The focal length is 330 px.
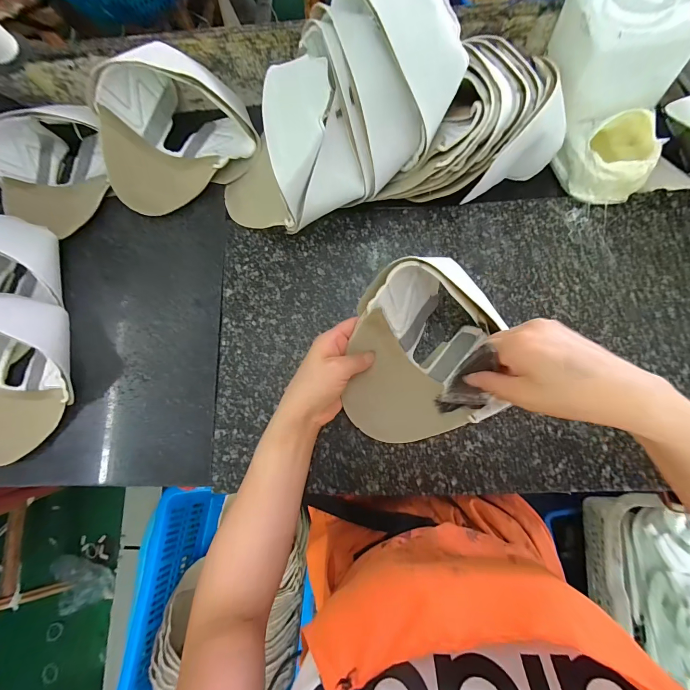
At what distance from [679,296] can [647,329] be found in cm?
5.4

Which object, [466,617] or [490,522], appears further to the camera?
[490,522]

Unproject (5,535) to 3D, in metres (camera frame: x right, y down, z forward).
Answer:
(-1.042, 0.583, 1.004)

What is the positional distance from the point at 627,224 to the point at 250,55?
51.7 centimetres

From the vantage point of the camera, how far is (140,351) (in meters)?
0.42

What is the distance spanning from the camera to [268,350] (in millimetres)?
409

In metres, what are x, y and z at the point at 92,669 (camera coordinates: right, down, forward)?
(-0.807, 1.034, 1.045)

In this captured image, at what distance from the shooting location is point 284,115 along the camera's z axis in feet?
1.11

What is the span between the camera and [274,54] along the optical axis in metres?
0.42

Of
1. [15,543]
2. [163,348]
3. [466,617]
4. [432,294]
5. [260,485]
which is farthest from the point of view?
[15,543]

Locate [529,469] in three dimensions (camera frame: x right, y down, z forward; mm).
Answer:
(201, 136, 356)

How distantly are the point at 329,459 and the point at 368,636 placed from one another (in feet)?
0.64

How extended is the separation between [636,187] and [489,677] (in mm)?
486

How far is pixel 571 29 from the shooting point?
355mm

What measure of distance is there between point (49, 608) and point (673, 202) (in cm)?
185.0

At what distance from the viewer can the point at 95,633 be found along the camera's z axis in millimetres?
1062

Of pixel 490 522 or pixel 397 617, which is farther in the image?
pixel 490 522

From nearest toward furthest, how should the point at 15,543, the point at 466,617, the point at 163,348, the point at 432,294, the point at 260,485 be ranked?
the point at 466,617 → the point at 260,485 → the point at 432,294 → the point at 163,348 → the point at 15,543

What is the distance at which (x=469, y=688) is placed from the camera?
0.17 metres

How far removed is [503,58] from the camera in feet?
1.13

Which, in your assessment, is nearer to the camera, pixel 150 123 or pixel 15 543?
pixel 150 123

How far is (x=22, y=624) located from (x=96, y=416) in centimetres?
125.8

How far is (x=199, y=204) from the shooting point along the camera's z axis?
448mm
